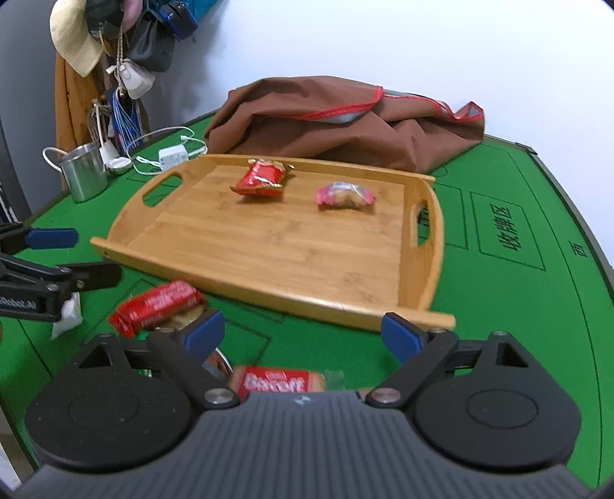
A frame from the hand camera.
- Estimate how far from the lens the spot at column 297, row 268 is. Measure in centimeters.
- approx. 25.6 centimeters
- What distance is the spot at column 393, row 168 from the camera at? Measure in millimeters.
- approx. 376 millimeters
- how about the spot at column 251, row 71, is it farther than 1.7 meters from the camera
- no
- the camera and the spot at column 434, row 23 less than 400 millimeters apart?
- no
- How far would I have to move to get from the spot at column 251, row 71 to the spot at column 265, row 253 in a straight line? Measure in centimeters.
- approx. 81.8 centimeters
